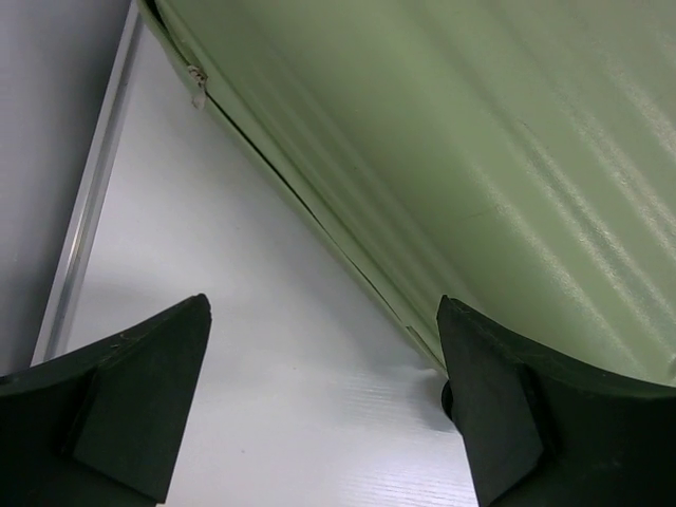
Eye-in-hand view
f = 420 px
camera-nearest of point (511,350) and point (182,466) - point (511,350)
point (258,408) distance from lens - 38 cm
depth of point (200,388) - 37 cm
